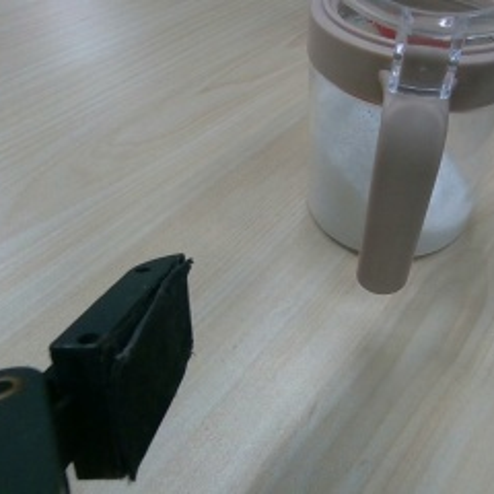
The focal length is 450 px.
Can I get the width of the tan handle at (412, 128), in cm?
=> 1.7 cm or so.
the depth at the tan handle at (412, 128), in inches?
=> Estimated at 4.7 in.
